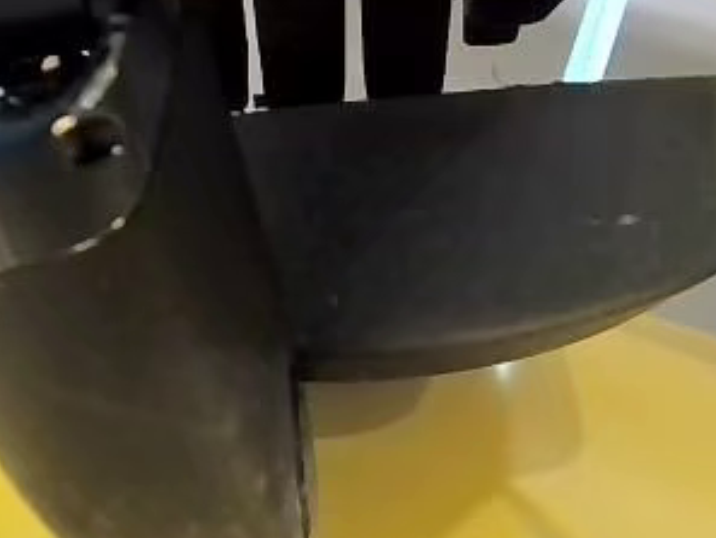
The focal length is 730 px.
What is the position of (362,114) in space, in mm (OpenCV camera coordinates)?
(1, -20, 93)

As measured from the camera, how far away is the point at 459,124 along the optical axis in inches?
3.70

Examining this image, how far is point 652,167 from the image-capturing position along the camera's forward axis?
3.77 inches

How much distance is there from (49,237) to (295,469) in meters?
0.046

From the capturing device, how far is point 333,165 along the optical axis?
91 millimetres

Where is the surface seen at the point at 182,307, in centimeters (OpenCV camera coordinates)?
(-1.7, 0.4, 7.0)

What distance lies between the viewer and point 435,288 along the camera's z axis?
9.2cm

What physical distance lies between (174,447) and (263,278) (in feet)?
0.066

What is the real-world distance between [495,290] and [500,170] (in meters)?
0.016

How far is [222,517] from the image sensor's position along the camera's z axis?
8.8 cm

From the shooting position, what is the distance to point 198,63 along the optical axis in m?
0.066

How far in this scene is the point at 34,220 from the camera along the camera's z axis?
60 mm

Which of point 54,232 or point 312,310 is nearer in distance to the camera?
point 54,232

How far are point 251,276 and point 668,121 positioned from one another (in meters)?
0.060

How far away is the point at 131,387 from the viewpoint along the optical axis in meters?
0.073

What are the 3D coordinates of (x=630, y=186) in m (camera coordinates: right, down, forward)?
(0.036, -0.011, 0.095)

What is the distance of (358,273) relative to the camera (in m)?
0.091

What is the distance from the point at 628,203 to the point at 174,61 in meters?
0.062

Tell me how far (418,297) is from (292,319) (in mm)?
16
